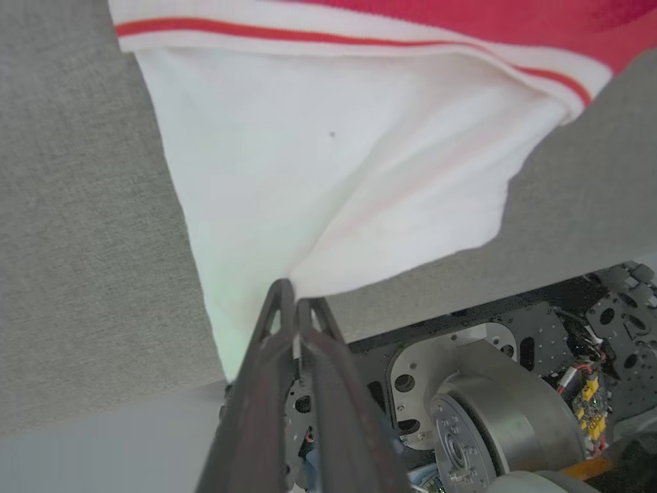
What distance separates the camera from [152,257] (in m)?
0.147

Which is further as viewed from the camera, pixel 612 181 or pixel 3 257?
pixel 612 181

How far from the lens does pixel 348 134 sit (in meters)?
0.124

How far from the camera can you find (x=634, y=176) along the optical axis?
18.2cm

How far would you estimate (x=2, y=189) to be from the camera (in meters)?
0.124

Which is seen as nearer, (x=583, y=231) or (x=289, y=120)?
(x=289, y=120)

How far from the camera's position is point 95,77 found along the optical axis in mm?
117

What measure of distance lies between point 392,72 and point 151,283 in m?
0.137

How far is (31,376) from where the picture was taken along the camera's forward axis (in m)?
0.156

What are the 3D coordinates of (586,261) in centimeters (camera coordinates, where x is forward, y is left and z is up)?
(19.7, -14.3, -0.9)

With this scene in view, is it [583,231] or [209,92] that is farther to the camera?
[583,231]

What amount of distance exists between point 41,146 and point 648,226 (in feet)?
1.009

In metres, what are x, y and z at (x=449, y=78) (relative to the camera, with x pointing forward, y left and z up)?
(0.125, -0.044, 0.062)

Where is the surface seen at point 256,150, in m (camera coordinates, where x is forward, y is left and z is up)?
(0.123, 0.027, 0.036)

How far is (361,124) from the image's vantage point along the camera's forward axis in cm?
12.4

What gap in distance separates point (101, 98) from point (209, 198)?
0.057 metres

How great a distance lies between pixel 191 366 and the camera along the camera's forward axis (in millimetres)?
172

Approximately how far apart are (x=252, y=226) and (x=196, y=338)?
0.248 feet

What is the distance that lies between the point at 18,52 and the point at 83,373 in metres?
0.149

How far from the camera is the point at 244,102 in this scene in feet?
0.379

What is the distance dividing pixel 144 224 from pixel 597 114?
216 millimetres
